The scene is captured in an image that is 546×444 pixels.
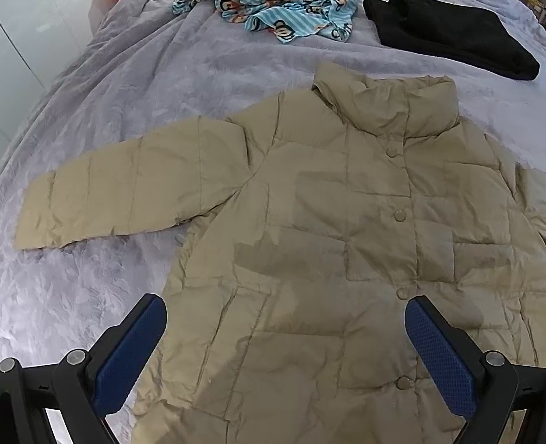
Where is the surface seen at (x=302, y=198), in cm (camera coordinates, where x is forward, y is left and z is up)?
(35.9, -3.7, 2.9)

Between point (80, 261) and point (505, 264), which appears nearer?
point (505, 264)

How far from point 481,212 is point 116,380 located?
43.2 cm

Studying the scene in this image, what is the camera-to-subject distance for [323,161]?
1.249ft

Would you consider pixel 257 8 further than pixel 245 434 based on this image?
Yes

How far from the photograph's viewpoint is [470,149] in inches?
13.89

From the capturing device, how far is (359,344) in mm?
276

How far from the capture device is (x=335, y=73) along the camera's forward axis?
39.2 cm

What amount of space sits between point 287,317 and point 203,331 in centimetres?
9.3

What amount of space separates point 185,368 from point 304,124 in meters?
0.349

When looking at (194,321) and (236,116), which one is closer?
(194,321)

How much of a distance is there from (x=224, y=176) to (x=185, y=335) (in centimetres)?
20.2

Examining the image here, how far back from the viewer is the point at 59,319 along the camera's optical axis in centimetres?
31.5

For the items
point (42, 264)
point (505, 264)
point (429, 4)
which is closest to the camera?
point (505, 264)

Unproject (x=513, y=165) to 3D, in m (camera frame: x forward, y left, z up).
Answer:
(0.344, -0.399, 0.092)

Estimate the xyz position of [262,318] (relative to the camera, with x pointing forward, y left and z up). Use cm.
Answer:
(29.9, 1.2, -10.4)

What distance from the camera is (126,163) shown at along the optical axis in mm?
390

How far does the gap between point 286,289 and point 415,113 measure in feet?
1.035

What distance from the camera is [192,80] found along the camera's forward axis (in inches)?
19.77

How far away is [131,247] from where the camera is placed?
0.363 metres

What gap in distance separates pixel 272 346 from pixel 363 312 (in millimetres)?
106

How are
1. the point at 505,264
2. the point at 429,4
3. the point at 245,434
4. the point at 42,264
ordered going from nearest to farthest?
the point at 245,434, the point at 505,264, the point at 42,264, the point at 429,4

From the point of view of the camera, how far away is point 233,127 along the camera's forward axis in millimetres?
388
